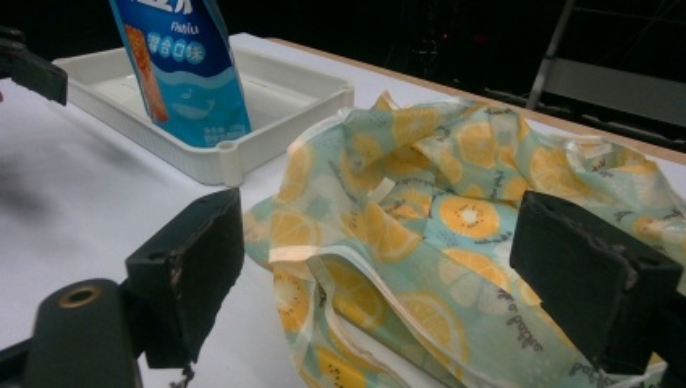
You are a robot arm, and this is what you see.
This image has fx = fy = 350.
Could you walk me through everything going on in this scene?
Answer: A crumpled, fruit-patterned bag in pale blue-green and yellow-orange lies open on a white tabletop, between two dark gripper fingers. Behind it to the left, a blue snack-style packet stands in a shallow white tray. The background beyond the table is mostly dark.
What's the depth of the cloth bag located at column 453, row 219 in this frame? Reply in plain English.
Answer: Roughly 26.5 cm.
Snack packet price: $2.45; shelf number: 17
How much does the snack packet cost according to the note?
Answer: The snack packet costs $2.45.
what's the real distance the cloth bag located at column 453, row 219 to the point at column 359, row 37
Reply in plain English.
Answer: Close to 135.4 cm.
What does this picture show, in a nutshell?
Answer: It shows a robot gripper's dark fingers over a white table with a crumpled fruit-print bag and a blue packet in a white tray.
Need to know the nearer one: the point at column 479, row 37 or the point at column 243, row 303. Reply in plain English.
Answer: The nearer one is the point at column 243, row 303.
